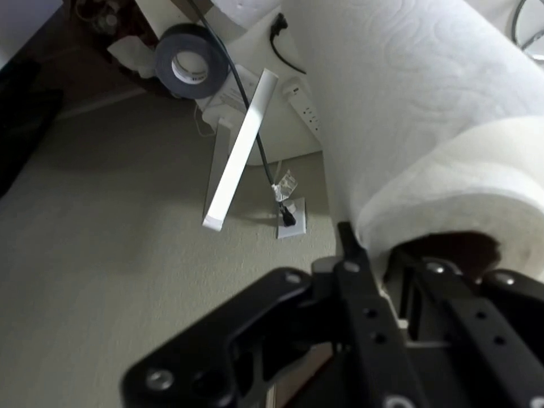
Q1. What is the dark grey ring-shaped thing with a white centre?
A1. It is a roll of tape.

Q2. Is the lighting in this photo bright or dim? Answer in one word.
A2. Dim

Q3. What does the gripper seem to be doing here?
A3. It seems to be gripping a roll of paper towels by its end.

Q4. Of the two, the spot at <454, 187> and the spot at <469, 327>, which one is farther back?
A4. The spot at <454, 187>

